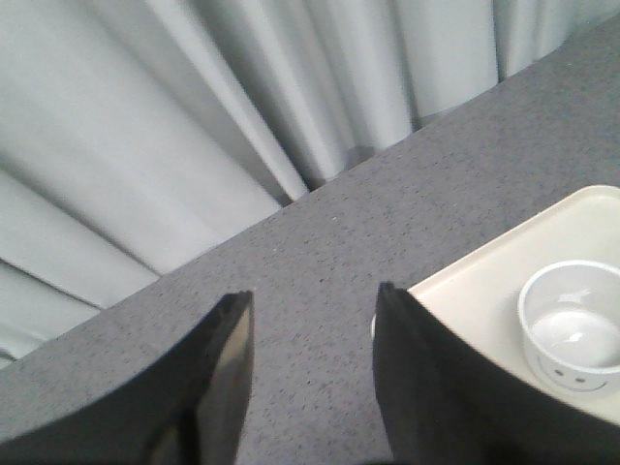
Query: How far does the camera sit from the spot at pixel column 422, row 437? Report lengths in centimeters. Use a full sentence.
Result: The camera is separated from the spot at pixel column 422, row 437 by 8.7 cm.
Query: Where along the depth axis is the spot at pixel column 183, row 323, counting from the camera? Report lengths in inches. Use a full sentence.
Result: The distance between the lens and the spot at pixel column 183, row 323 is 23.4 in.
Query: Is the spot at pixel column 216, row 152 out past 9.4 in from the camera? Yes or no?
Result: Yes.
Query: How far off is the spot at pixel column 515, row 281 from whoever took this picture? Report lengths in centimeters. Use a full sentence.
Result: The depth of the spot at pixel column 515, row 281 is 48.4 cm.
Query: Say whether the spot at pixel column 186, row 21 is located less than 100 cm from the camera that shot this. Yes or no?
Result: Yes.
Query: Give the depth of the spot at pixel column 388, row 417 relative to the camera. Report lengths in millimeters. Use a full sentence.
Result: From where the picture was taken, the spot at pixel column 388, row 417 is about 107 mm away.
